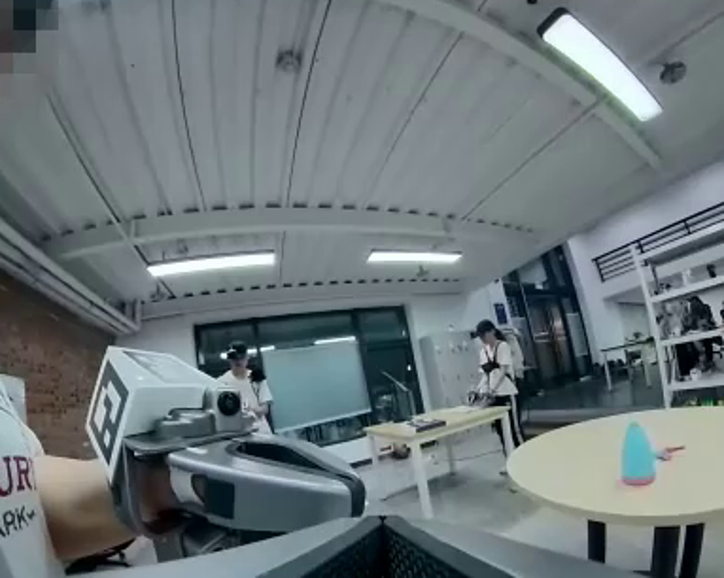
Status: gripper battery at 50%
I'd like the distance from the camera to the spot at column 367, row 299. Answer: About 4.97 meters
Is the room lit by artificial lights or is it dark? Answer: The room is lit by bright artificial lights on the ceiling.
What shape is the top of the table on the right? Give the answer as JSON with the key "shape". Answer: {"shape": "round"}
Depth reading at the spot near column 641, row 452? Answer: About 0.40 meters
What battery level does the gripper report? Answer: The gripper reports a battery level of 50%.
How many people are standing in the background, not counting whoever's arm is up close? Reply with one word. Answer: Two
Out of the spot at column 471, row 208 and the spot at column 564, row 357, which one is the farther away? Answer: The spot at column 564, row 357
Work out which of the spot at column 620, row 231 and the spot at column 575, row 365 is closer to the camera. Answer: The spot at column 575, row 365
